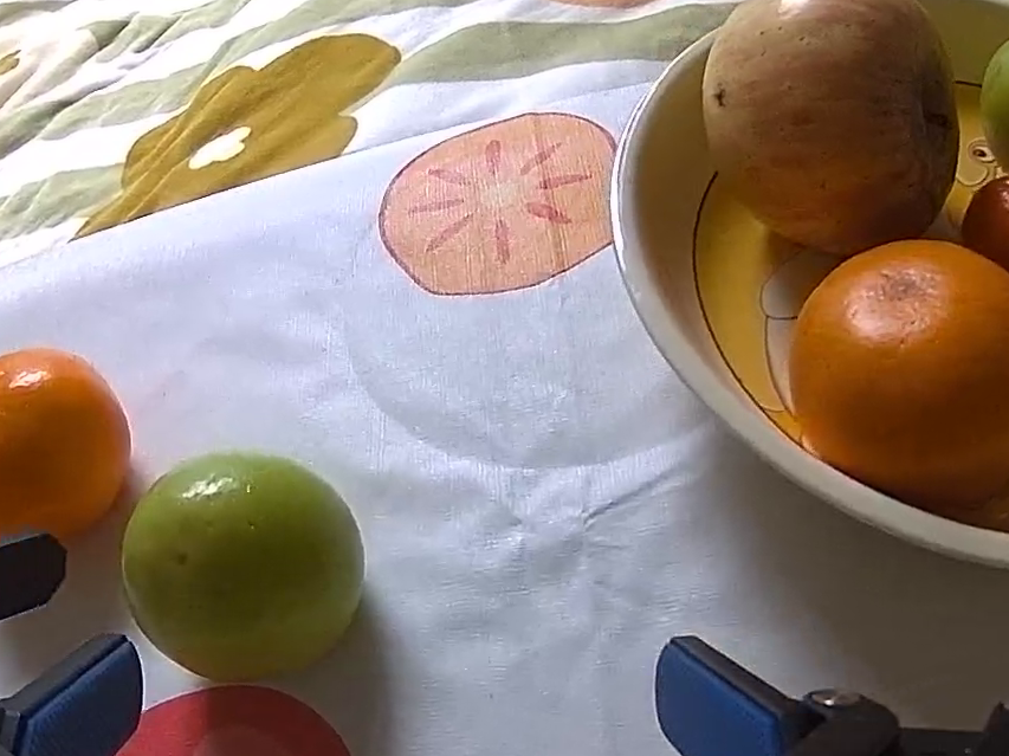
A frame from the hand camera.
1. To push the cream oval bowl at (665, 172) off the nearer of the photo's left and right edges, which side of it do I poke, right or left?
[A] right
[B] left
[B]
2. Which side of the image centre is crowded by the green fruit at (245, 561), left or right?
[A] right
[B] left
[B]
